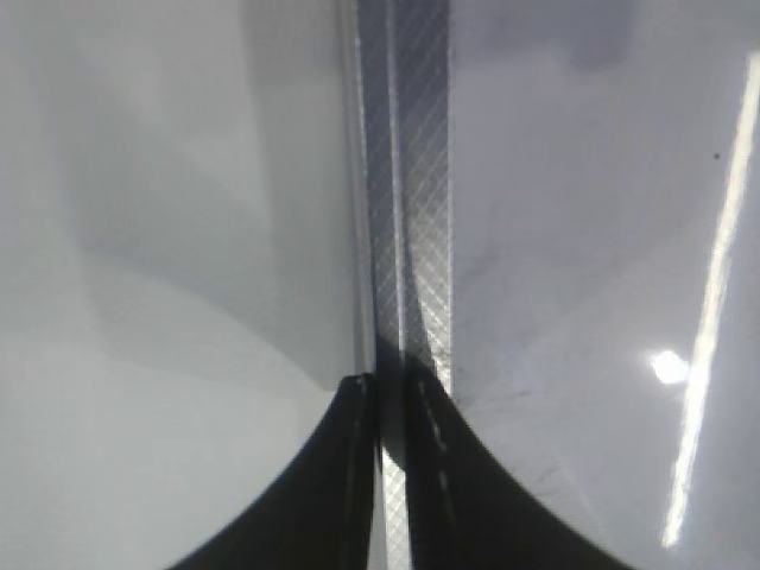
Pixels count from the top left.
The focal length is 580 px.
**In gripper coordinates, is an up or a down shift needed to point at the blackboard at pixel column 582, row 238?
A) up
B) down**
A)

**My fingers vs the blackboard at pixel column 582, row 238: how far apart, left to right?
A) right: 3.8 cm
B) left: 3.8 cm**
A)

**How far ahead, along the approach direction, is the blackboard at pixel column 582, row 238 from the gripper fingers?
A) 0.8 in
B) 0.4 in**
B)

